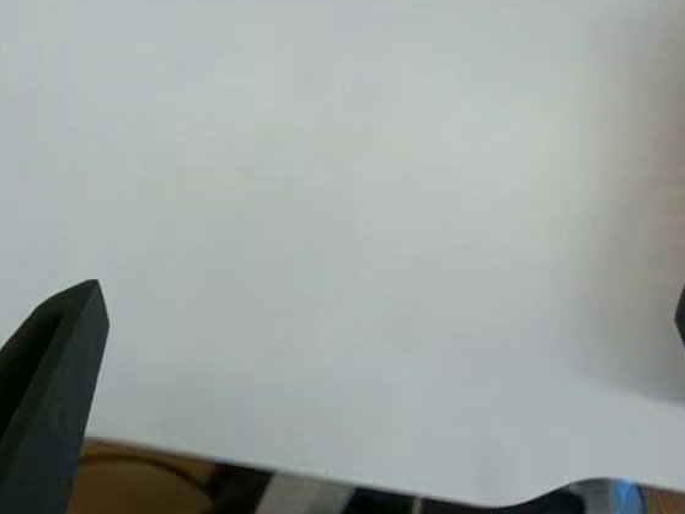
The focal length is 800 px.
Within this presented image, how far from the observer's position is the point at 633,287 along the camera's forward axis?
38.9 centimetres

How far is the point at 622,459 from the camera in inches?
15.29

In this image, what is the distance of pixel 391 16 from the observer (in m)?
0.36

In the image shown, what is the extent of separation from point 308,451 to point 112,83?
0.18 meters

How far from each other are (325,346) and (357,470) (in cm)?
6.1

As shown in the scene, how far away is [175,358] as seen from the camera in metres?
0.35

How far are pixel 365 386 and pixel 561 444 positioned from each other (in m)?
0.10

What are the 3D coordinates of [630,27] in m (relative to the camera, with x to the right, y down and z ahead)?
(0.136, -0.108, 0.387)

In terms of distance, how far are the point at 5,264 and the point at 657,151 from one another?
30.5cm

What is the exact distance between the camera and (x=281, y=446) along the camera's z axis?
359 millimetres

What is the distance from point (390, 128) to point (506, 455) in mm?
165

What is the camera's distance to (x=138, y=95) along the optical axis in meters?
0.35

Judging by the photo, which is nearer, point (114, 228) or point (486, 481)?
point (114, 228)

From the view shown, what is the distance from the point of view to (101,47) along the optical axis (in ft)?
1.12

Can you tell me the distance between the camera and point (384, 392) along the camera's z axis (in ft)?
1.21

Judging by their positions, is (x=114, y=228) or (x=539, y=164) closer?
(x=114, y=228)

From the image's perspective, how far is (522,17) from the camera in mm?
377

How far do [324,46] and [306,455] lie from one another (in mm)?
184

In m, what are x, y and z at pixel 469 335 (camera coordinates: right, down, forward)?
(0.060, 0.038, 0.375)

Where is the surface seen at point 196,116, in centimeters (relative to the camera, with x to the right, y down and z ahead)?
(-6.3, -6.0, 35.1)
